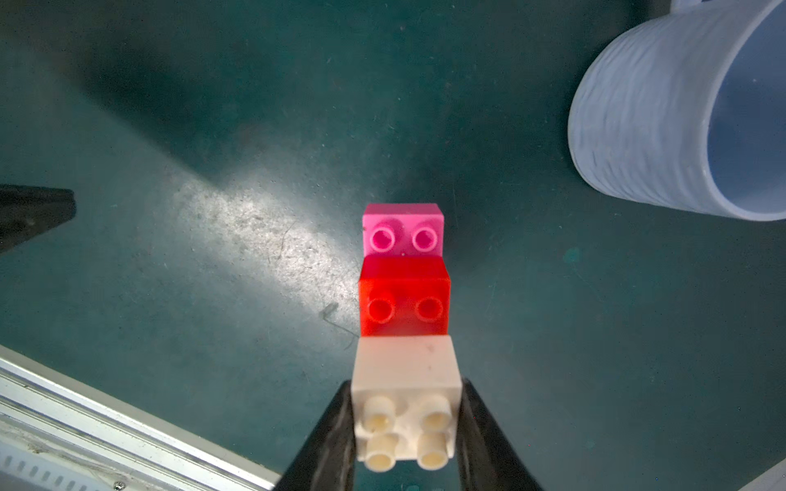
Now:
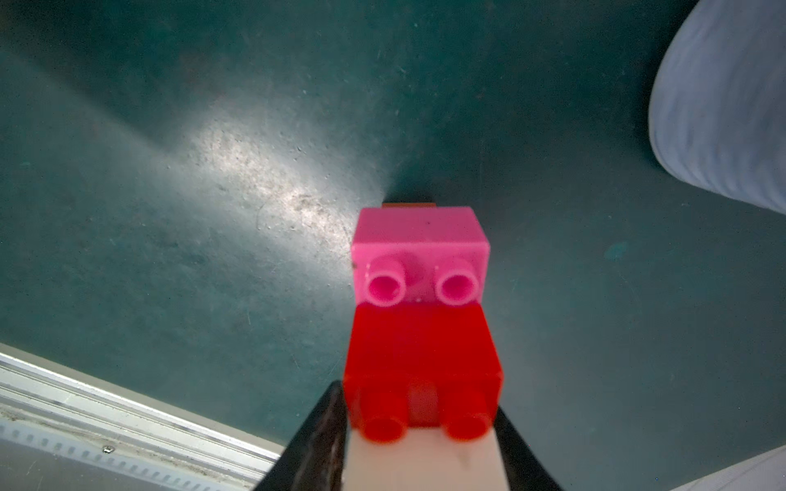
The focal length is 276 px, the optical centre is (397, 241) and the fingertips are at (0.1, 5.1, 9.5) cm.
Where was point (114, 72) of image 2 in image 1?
[191, 138]
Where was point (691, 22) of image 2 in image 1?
[583, 85]
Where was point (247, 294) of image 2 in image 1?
[268, 308]
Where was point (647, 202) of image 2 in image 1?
[587, 214]
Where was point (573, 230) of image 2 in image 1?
[533, 240]
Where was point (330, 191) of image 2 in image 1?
[339, 217]
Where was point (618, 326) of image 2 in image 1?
[589, 325]
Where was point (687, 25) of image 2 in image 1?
[581, 87]
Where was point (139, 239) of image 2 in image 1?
[187, 262]
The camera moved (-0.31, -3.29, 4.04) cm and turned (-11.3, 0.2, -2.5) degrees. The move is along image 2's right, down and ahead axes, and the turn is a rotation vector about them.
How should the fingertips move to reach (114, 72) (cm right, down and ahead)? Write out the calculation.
In image 1: (191, 138)
Lens distortion: small
Corrected for the turn = (191, 138) rotated by (11.3, -0.2, 2.5) degrees = (174, 59)
Parallax in x = 174 - 114 = 60 px
Pixels from centre = 174 - 397 = -223 px
Depth = (focal length * move right - pixels from centre * move ahead) / parallax = (276 * (-0.31) - (-223) * 4.04) / 60 = (-85.56 - (-900.92)) / 60 = 815.36 / 60 = 13.6 cm
Right of the camera ~ -14.1 cm
Down from the camera ~ -7.8 cm
Offset = (right, down, depth) - fingertips = (-14.1, -7.8, 13.6) - (0.1, 5.1, 9.5) = (-14.2, -12.9, 4.1) cm
Between the fingers? no
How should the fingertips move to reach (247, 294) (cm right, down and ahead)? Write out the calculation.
In image 1: (268, 308)
Lens distortion: small
Corrected for the turn = (268, 308) rotated by (11.3, -0.2, 2.5) degrees = (269, 247)
Parallax in y = 247 - 294 = -47 px
Pixels from centre = 247 - 241 = 6 px
Depth = (focal length * move down - pixels from centre * move ahead) / parallax = (276 * (-3.29) - 6 * 4.04) / (-47) = (-908.04 - 24.24) / (-47) = -932.28 / (-47) = 19.8 cm
Right of the camera ~ -10.9 cm
Down from the camera ~ 3.6 cm
Offset = (right, down, depth) - fingertips = (-10.9, 3.6, 19.8) - (0.1, 5.1, 9.5) = (-11.0, -1.5, 10.3) cm
Between the fingers? no
